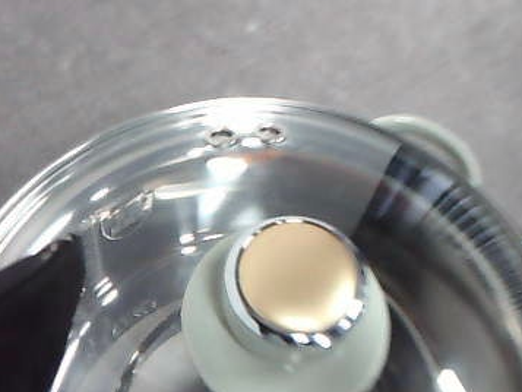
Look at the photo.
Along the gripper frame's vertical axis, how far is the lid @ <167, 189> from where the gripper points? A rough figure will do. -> down by 3 inches
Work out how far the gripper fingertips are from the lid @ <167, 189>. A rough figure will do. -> ~8 inches
